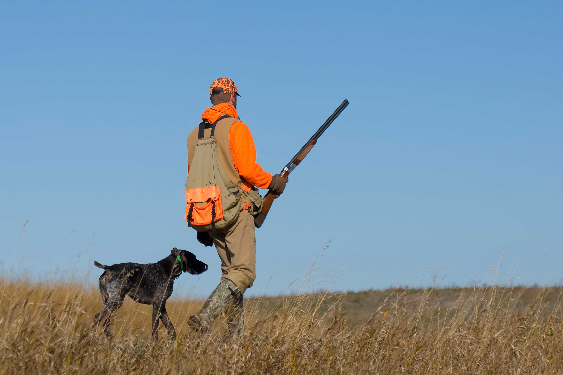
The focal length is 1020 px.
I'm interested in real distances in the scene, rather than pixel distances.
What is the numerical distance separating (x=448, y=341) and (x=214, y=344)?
3.52 metres

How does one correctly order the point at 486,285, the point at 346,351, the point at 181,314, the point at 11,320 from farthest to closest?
the point at 181,314 > the point at 486,285 > the point at 346,351 > the point at 11,320

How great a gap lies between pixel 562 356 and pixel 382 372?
12.6ft

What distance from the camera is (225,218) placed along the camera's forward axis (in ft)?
31.8

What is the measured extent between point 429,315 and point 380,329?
3299mm

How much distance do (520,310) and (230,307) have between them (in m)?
7.92

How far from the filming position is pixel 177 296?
17.8 meters

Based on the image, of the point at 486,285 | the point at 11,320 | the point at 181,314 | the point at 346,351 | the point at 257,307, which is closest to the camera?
the point at 11,320

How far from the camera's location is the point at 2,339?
679 cm

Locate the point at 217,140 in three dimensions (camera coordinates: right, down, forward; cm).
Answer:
(-64, -47, 1009)

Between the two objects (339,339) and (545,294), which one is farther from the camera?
(545,294)

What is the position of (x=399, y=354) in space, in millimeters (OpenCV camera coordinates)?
(1093, 1552, 9445)

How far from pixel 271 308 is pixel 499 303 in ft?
26.7

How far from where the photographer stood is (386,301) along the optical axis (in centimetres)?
1103

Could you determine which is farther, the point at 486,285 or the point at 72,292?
the point at 486,285

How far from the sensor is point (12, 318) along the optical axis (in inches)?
291

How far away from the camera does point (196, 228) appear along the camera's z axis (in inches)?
400

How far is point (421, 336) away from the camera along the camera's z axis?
10.9 meters

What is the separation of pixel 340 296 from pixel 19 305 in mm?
4175

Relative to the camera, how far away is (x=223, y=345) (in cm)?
812

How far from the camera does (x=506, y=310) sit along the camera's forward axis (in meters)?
12.8

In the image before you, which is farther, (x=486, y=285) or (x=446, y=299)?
(x=446, y=299)

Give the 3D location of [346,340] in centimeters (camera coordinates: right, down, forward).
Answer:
(57, 135, 893)
